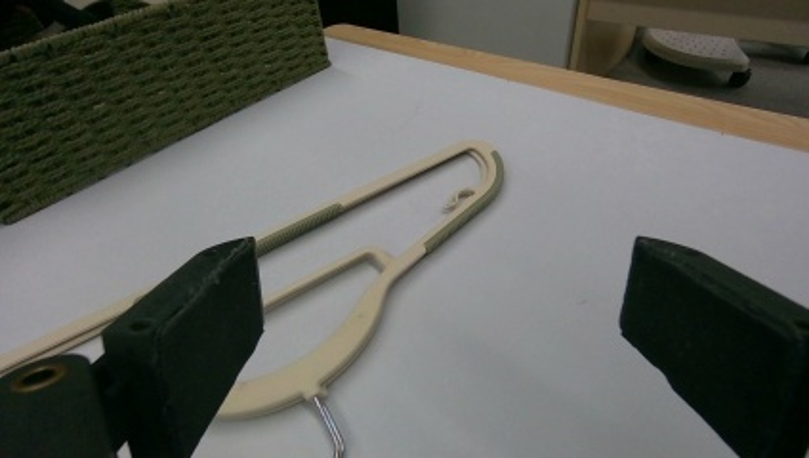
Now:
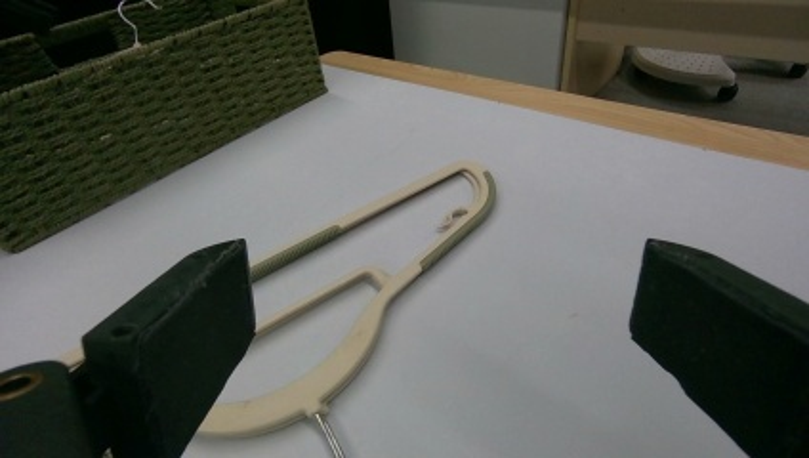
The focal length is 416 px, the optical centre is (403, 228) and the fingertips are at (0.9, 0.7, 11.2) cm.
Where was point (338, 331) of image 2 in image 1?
[339, 312]
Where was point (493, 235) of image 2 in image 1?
[500, 217]
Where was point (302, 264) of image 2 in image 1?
[303, 242]
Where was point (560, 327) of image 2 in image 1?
[564, 314]
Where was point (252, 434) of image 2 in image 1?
[250, 415]
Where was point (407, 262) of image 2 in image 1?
[411, 243]
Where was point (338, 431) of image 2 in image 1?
[337, 415]
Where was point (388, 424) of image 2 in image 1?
[388, 409]
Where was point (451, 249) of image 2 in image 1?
[456, 230]
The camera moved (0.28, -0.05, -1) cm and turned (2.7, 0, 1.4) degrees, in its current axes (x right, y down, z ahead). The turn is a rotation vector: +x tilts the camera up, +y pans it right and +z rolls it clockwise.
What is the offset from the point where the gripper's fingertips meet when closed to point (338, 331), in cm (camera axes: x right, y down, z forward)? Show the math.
In image 1: (339, 312)
Lens distortion: small
Without the rotation = (339, 312) rotated by (-2.7, 0, -1.4) degrees = (341, 334)
Parallax in x = 341 - 338 = 3 px, too small to triangulate
Depth: about 25.7 cm
Right of the camera = (x - centre x) * depth / focal length = (338 - 403) * 25.7 / 416 = -4.0 cm
Down from the camera = (y - centre y) * depth / focal length = (331 - 228) * 25.7 / 416 = 6.4 cm
Offset = (right, down, depth) - fingertips = (-4.0, 6.4, 25.7) - (0.9, 0.7, 11.2) = (-4.9, 5.7, 14.5) cm
Between the fingers? no
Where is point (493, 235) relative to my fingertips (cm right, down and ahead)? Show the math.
In image 1: (500, 217)
Lens distortion: small
Without the rotation = (500, 217) rotated by (-2.7, 0, -1.4) degrees = (500, 234)
Parallax in x = 500 - 493 = 7 px, too small to triangulate
Depth: about 30.3 cm
Right of the camera = (x - centre x) * depth / focal length = (493 - 403) * 30.3 / 416 = 6.6 cm
Down from the camera = (y - centre y) * depth / focal length = (235 - 228) * 30.3 / 416 = 0.5 cm
Offset = (right, down, depth) - fingertips = (6.6, 0.5, 30.3) - (0.9, 0.7, 11.2) = (5.7, -0.2, 19.1) cm
Between the fingers? no
